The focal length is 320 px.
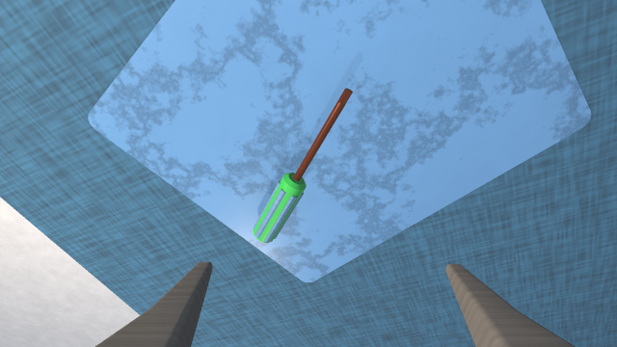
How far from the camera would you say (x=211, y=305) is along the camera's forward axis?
36.2cm

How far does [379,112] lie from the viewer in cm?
23.2

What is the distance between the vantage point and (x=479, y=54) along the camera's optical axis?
0.209 meters

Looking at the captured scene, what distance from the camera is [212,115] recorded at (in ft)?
0.771

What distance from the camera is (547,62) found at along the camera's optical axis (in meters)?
0.210

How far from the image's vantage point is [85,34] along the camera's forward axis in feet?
0.678

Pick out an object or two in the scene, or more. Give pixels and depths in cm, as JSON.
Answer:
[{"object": "screwdriver", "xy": [293, 184], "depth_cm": 24.5}]

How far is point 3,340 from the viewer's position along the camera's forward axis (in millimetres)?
1962

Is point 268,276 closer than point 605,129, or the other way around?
point 605,129

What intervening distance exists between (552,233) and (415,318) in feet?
0.559

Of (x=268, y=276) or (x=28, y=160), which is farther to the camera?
(x=268, y=276)

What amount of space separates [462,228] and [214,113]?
239mm

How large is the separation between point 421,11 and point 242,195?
191 millimetres

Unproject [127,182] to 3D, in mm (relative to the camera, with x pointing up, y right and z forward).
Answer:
(-8, -155, 271)

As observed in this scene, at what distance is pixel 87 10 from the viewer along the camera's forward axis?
0.653 ft

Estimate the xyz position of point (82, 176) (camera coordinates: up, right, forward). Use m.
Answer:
(-0.003, -0.192, 0.268)

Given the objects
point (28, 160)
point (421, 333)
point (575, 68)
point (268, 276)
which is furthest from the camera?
point (421, 333)

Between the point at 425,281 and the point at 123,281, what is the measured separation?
1.060ft
